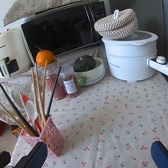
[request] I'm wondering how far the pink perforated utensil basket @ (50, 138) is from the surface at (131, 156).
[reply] 20.8 cm
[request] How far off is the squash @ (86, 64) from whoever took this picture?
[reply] 52.9 cm
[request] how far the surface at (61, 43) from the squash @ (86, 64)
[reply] 22.0 cm
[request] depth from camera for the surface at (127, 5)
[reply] 64.8 cm
